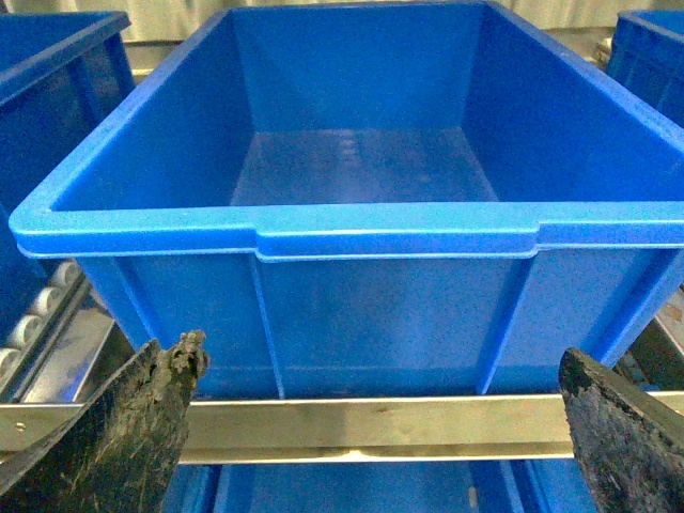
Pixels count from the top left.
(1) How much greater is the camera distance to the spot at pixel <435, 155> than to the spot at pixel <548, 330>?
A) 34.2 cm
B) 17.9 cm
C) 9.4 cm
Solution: A
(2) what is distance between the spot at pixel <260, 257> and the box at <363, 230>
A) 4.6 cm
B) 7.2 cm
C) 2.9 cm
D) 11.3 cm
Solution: A
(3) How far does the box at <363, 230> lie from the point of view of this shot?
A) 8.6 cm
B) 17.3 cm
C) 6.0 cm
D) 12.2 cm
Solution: B
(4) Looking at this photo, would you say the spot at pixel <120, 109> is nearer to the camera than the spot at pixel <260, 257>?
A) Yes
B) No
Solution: B
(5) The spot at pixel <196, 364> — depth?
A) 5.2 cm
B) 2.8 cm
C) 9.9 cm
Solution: C
